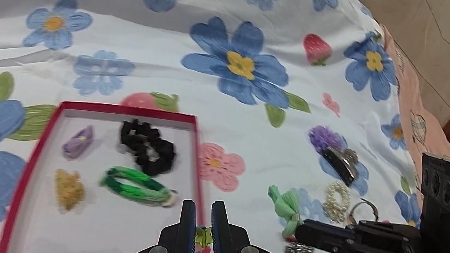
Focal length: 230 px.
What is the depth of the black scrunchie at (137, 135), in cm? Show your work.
Physical span: about 8.5 cm
Edge pixels: (129, 121), (168, 171)
Span in the image = sqrt((168 - 129)^2 + (171 - 121)^2) = 63 px
Distance = focal length * physical span / span in the image = 230 * 8.5 / 63 = 31.0 cm
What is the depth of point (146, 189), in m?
0.25
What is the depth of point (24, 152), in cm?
23.3
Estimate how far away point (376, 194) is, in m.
0.40
